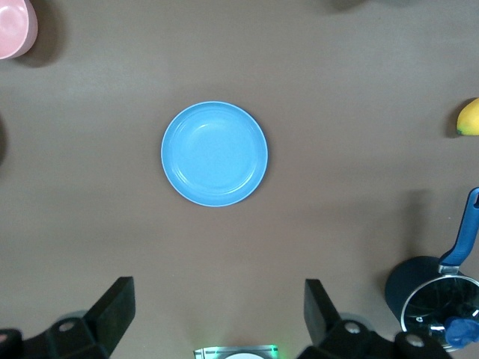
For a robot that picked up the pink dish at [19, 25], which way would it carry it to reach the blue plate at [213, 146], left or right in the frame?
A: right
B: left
A

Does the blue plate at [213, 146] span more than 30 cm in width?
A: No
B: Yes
A

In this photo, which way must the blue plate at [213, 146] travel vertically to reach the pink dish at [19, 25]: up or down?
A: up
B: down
A

